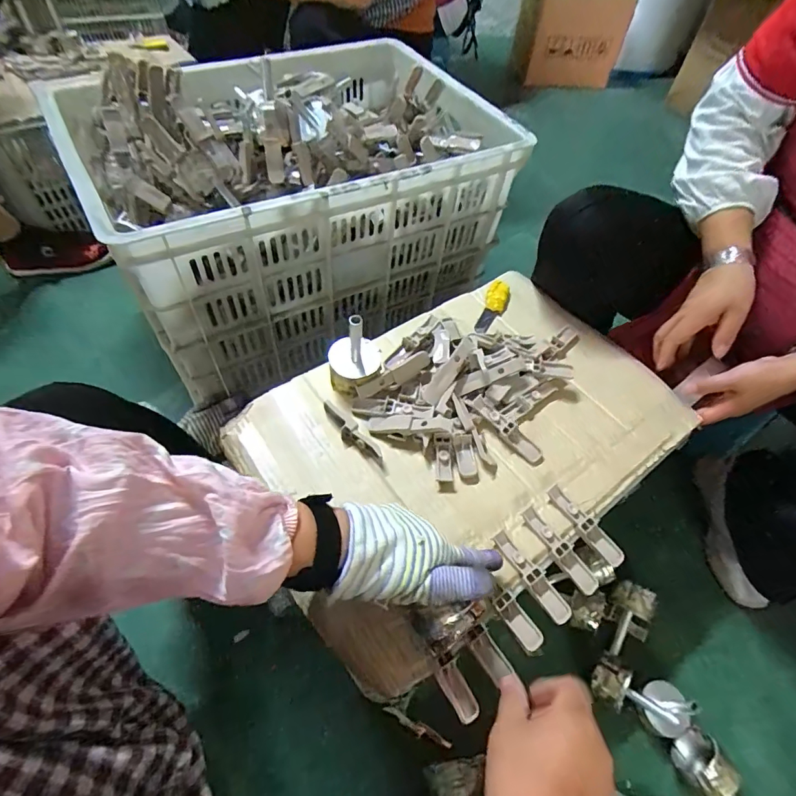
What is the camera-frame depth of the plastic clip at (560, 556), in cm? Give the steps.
Edge pixels: (526, 510), (594, 592)
Physical size parallel to the image plane ≈ 11.1 cm
Apparent size = √((594 - 526)² + (592 - 510)²) = 107 px
Focal length ≈ 440 px
Distance = focal length · physical size / apparent size = 440 · 11.1 / 107 = 45.6 cm
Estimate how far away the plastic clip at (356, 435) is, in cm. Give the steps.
Edge pixels: (325, 400), (380, 463)
Physical size parallel to the image plane ≈ 9.6 cm
Apparent size = √((380 - 325)² + (463 - 400)²) = 84 px
Distance = focal length · physical size / apparent size = 440 · 9.6 / 84 = 50.3 cm
